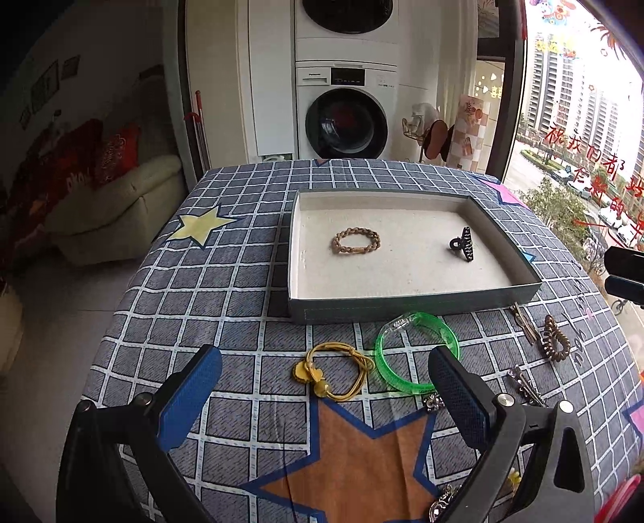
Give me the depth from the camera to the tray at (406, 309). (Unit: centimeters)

21.3 cm

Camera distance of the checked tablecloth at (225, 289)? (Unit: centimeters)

25.5 cm

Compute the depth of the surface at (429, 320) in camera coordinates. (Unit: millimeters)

212 mm

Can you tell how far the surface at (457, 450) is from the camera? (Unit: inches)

5.3 in

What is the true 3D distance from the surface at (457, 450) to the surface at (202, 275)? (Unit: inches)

12.3 in

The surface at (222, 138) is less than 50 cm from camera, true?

Nope

